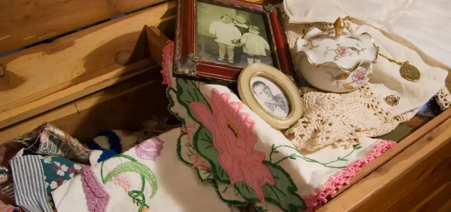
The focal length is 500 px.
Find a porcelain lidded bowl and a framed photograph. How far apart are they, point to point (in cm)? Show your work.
Porcelain lidded bowl: pixel (336, 58), depth ≈ 75.4 cm
Framed photograph: pixel (270, 95), depth ≈ 76.8 cm
Offset in the image plane ≈ 11.4 cm
Depth offset = 76.8 - 75.4 = 1.4 cm
Distance = √(offset in the image plane² + depth offset²) = √(11.4² + 1.4²) = 11.5 cm
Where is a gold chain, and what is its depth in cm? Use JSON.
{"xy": [394, 60], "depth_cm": 84.5}
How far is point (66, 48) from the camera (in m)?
0.860
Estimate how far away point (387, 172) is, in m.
0.683
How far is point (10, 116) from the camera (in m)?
0.847
